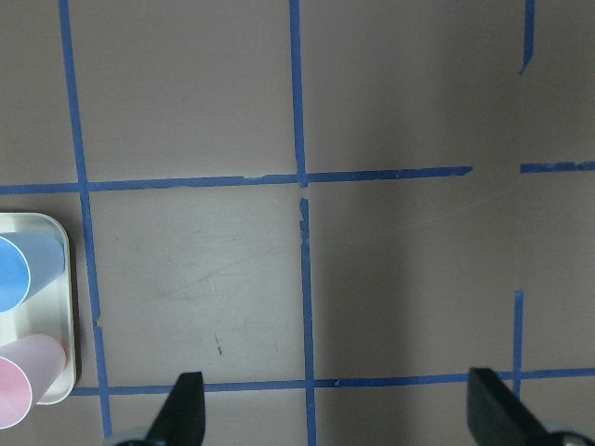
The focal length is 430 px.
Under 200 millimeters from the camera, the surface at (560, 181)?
Nope
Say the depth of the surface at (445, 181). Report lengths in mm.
466 millimeters
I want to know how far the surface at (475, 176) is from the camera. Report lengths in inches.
18.3 inches
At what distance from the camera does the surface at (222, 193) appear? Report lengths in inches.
18.4 inches
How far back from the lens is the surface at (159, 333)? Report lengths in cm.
49.0 centimeters
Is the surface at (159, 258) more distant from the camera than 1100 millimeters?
Nope
